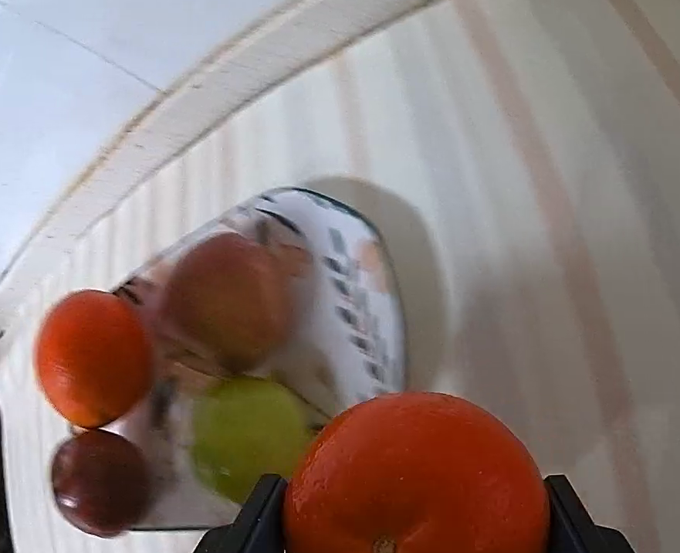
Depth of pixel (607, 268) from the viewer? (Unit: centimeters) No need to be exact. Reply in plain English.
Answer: Roughly 17 cm.
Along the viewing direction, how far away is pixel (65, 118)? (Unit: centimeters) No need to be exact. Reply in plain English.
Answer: Looks like 30 cm.
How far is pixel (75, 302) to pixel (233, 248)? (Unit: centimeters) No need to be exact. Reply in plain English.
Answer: They're about 12 cm apart.
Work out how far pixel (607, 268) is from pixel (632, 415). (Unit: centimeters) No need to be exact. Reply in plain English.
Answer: 6 cm
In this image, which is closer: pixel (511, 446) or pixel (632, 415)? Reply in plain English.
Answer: Pixel (511, 446) is closer to the camera.
